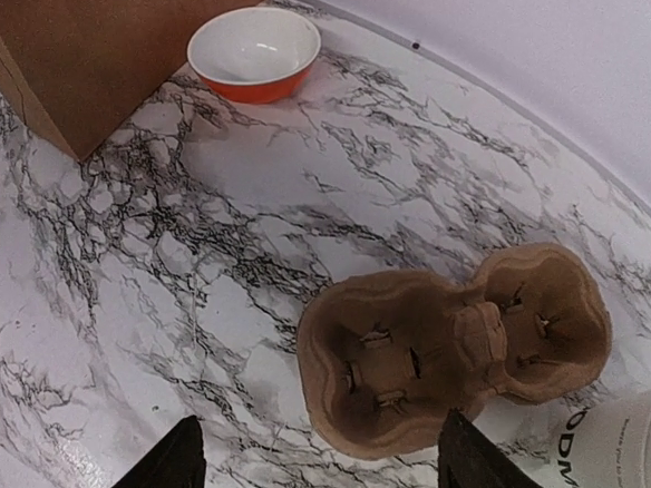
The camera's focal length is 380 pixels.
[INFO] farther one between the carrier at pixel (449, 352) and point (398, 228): Point (398, 228).
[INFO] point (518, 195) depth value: 12.7 inches.
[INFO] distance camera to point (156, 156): 12.3 inches.
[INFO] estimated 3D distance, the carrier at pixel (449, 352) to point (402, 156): 7.1 inches.
